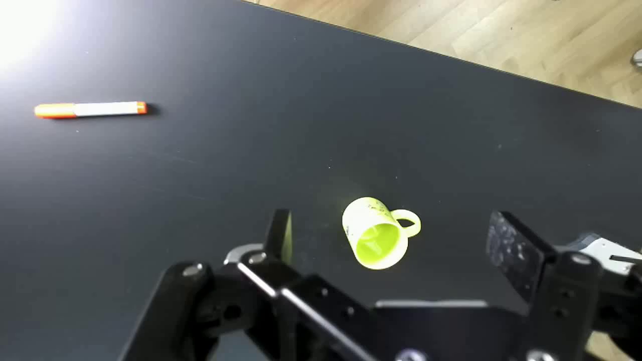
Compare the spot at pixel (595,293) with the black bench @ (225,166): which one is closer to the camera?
The closer one is the spot at pixel (595,293).

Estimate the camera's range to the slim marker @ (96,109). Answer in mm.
Looks like 513 mm.

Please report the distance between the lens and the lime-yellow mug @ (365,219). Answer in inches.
I'd say 22.0 in.

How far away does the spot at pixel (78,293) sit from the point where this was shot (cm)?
The camera is 61.8 cm from the spot at pixel (78,293).

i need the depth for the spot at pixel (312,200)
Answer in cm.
It's about 63.0 cm away.

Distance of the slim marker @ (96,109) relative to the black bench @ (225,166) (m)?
Looks like 0.193 m.

